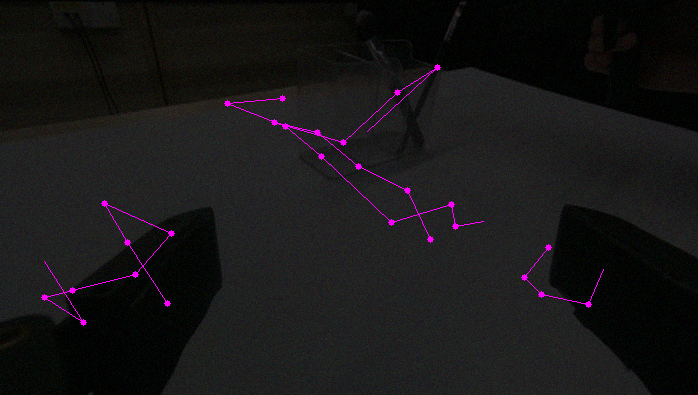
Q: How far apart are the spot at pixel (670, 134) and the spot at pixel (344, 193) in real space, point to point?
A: In the real scene, the spot at pixel (670, 134) and the spot at pixel (344, 193) are separated by 47.5 centimetres, point to point.
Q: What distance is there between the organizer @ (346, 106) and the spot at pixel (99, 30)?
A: A straight line from the organizer @ (346, 106) to the spot at pixel (99, 30) would be 128.3 centimetres long.
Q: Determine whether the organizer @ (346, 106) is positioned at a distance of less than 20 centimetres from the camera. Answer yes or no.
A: no
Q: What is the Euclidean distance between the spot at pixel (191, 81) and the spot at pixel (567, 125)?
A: The vector from the spot at pixel (191, 81) to the spot at pixel (567, 125) has a length of 138.7 centimetres.
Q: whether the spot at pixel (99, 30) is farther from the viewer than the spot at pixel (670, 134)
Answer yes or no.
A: yes
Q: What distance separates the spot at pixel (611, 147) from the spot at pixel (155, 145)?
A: The distance from the spot at pixel (611, 147) to the spot at pixel (155, 145) is 51.0 centimetres.
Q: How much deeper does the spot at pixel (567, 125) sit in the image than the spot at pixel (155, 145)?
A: Compared with the spot at pixel (155, 145), the spot at pixel (567, 125) is farther from the lens by 13.3 centimetres.
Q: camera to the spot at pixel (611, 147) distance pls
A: From the viewpoint of this photo, the spot at pixel (611, 147) is 42.7 centimetres away.
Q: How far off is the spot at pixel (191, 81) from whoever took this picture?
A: The image puts the spot at pixel (191, 81) at a depth of 143.7 centimetres.
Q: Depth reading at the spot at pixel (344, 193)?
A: The spot at pixel (344, 193) has a depth from the camera of 30.1 centimetres.
